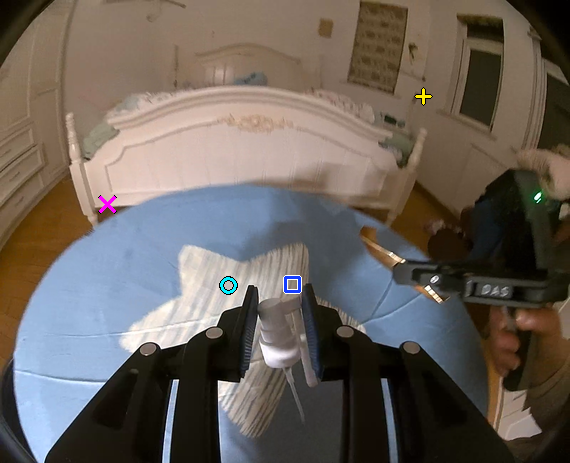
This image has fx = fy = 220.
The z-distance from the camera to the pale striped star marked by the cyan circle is 22 cm.
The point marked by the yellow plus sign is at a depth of 172 cm.
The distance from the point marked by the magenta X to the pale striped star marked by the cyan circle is 116 cm.
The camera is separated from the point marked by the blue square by 23 cm.
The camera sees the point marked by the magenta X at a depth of 93 cm.
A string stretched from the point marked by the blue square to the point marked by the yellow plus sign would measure 279 cm.
